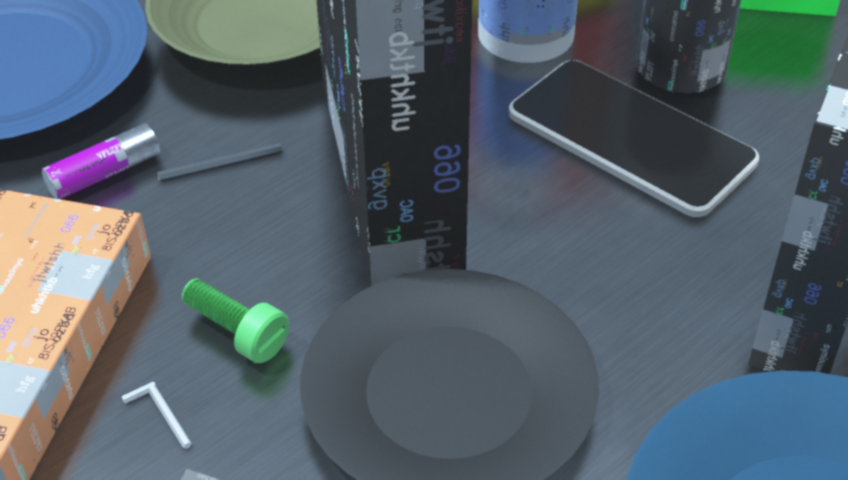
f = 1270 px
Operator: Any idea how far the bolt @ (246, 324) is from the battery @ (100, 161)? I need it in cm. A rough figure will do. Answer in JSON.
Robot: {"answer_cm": 18}
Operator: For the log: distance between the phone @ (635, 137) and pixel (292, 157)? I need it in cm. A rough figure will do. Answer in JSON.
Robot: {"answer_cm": 22}
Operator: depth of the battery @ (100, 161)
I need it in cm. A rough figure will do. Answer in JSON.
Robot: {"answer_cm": 78}
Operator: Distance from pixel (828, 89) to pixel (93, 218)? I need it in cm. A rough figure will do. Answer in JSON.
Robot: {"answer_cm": 40}
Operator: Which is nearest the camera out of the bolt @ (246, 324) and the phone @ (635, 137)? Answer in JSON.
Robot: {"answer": "bolt"}
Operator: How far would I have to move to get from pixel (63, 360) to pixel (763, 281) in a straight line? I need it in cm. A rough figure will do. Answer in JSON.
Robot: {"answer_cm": 39}
